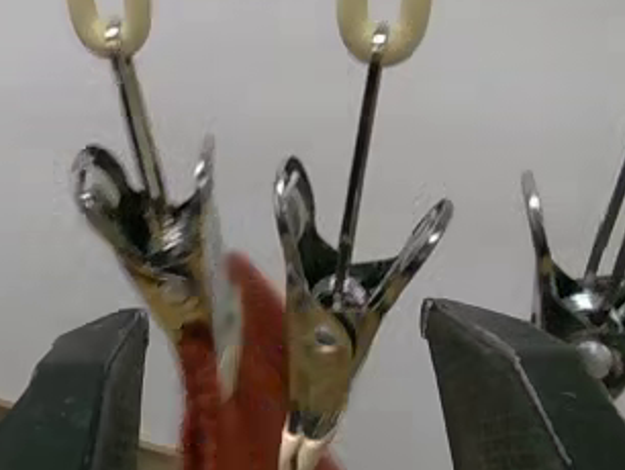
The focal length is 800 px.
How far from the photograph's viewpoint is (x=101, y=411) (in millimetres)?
75

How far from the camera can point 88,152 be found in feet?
0.594

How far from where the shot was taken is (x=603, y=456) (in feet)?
0.237

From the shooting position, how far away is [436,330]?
108mm
